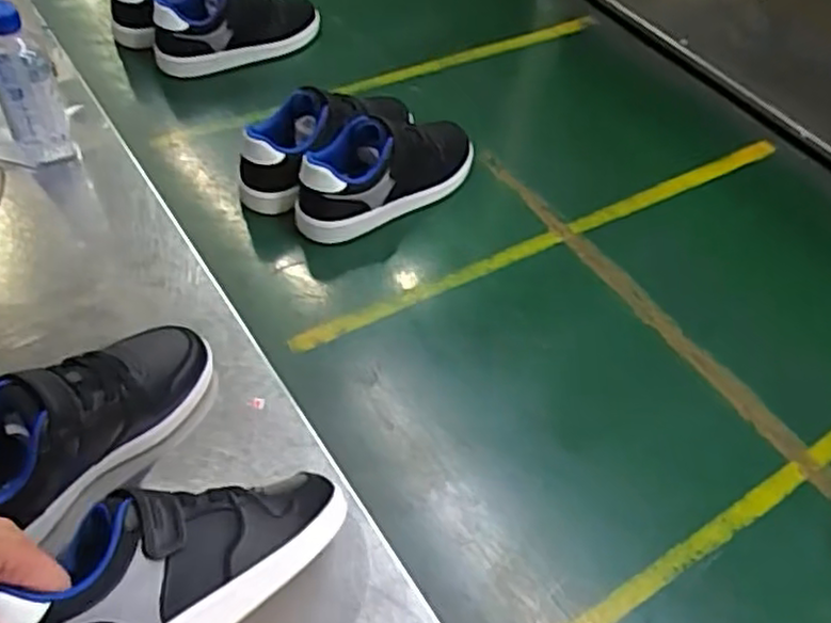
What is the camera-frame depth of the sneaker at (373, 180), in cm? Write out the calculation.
Opposite edges: (293, 218), (469, 137)
True size across the view: about 21.3 cm
Size in the image = sqrt((469 - 293)^2 + (218 - 137)^2) = 194 px
Focal length: about 740 px
Distance from the camera = focal length * true size / size in the image = 740 * 21.3 / 194 = 81.2 cm
